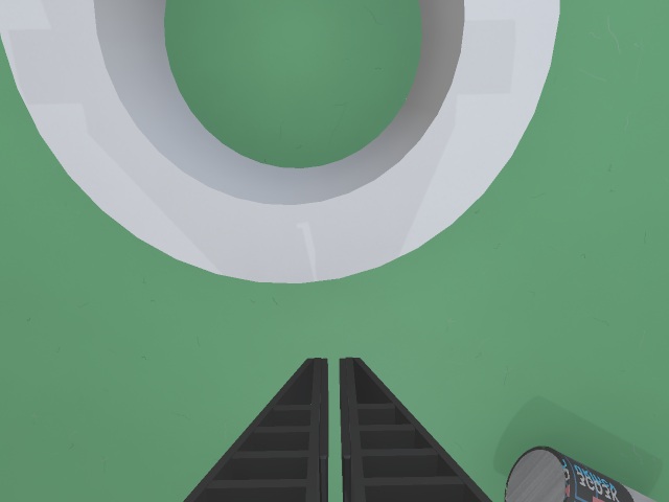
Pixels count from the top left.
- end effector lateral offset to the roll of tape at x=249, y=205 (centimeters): left: 1.9
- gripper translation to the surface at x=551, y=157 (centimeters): right: 7.0, up: 4.4 and forward: 5.7
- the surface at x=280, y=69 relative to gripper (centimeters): left: 1.6, up: 7.1 and forward: 5.6
